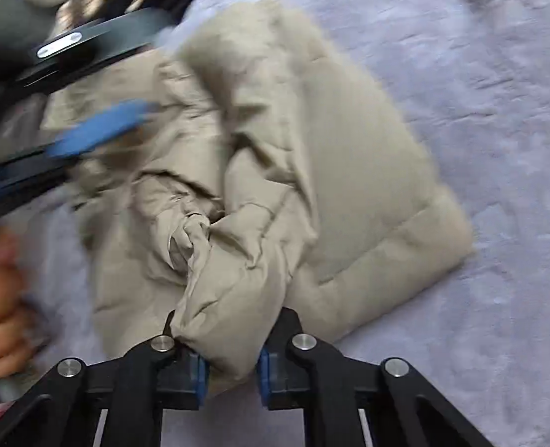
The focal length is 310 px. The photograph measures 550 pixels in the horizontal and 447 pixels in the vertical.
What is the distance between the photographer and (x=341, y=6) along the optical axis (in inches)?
7.23

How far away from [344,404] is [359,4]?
23.5cm

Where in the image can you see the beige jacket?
(289, 186)

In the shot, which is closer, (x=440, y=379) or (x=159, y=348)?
(x=159, y=348)

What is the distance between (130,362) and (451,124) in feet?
0.610

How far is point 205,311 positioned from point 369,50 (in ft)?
0.633

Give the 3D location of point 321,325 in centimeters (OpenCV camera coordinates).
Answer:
(2.2, 4.7, 13.6)

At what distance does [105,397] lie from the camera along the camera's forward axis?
0.197 feet

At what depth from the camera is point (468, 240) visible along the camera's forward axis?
0.416ft

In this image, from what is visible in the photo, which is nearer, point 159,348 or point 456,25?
point 159,348

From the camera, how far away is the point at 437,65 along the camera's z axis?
0.154 m

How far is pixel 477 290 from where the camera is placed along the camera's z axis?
0.123m

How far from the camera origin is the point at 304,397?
71mm

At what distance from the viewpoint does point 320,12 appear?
0.198 m

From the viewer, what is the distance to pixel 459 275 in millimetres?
130

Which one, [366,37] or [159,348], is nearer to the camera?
[159,348]

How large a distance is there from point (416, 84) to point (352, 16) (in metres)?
0.072

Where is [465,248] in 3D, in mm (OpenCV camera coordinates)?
(92, 13, 127)
